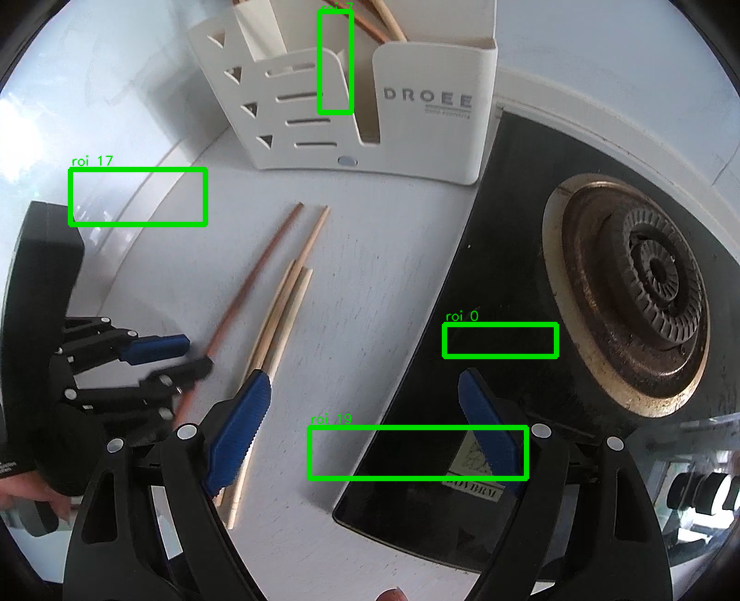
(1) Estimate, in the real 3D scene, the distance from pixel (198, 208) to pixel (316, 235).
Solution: about 15.2 centimetres
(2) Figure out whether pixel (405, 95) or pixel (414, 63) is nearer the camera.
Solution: pixel (414, 63)
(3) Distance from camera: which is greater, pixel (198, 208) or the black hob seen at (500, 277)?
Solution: pixel (198, 208)
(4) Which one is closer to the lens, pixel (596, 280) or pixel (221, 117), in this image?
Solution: pixel (596, 280)
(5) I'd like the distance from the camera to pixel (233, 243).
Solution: about 21.5 centimetres
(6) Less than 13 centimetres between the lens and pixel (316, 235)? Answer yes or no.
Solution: no
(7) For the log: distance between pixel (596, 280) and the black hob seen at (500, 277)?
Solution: about 7.4 centimetres
